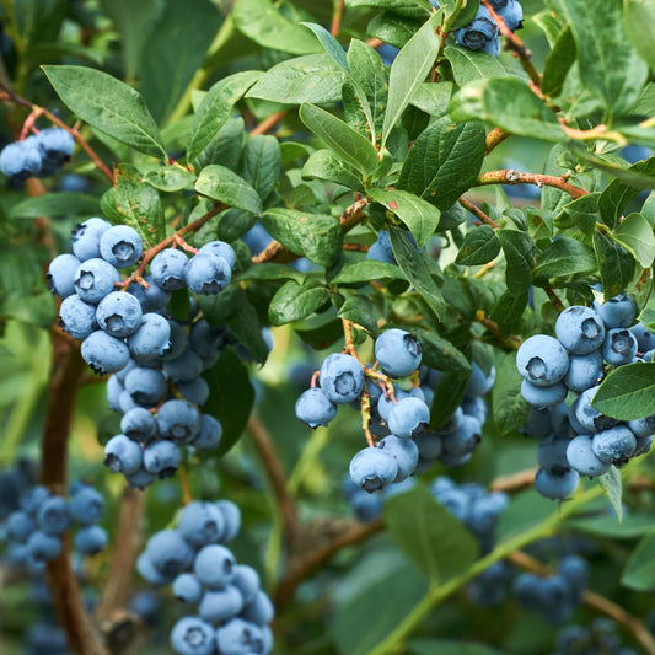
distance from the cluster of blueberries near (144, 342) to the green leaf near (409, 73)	126mm
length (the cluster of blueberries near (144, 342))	88mm
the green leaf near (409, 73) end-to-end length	49mm
